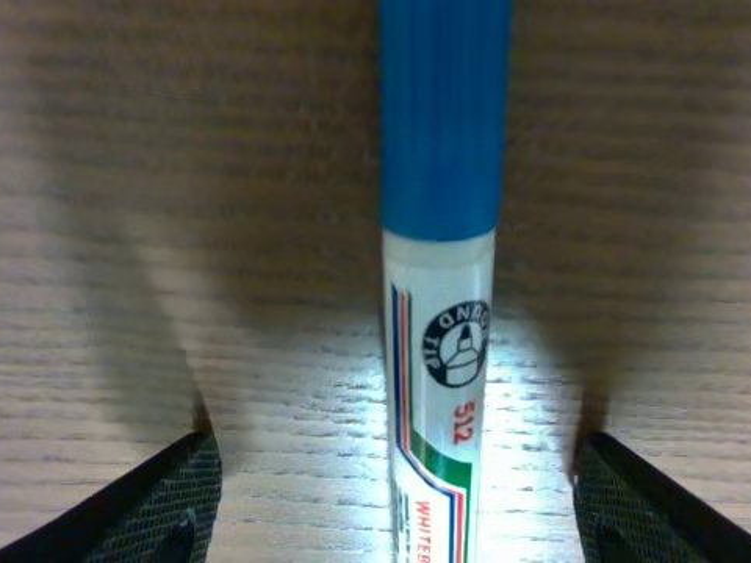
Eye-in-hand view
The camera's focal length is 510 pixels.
How far sideways must you move the gripper to be aligned with the marker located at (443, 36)?
right by 0.3 inches
For alignment with the marker, how much vertical motion in the tool frame does the gripper need?
up by 2.8 inches
